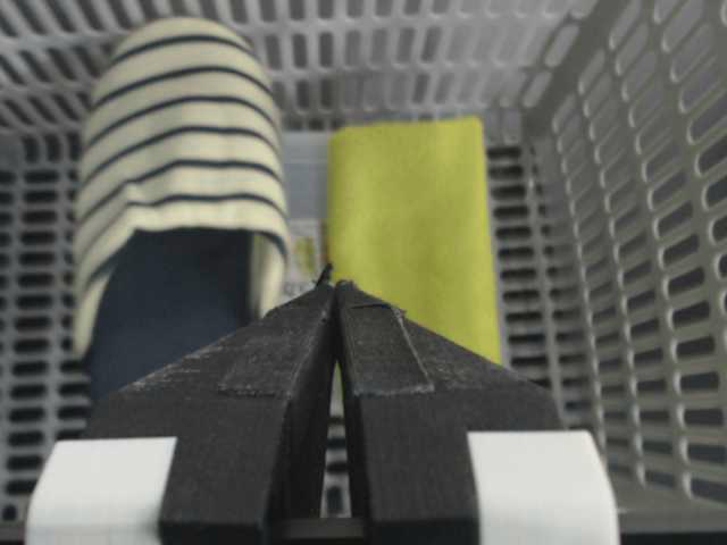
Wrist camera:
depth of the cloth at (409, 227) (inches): 13.9
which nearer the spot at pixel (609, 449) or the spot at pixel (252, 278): spot at pixel (252, 278)
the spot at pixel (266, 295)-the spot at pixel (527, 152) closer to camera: spot at pixel (266, 295)
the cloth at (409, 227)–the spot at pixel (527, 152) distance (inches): 6.3
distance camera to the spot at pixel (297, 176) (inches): 15.4
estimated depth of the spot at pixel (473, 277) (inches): 13.5
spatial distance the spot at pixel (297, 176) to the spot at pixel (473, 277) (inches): 4.4
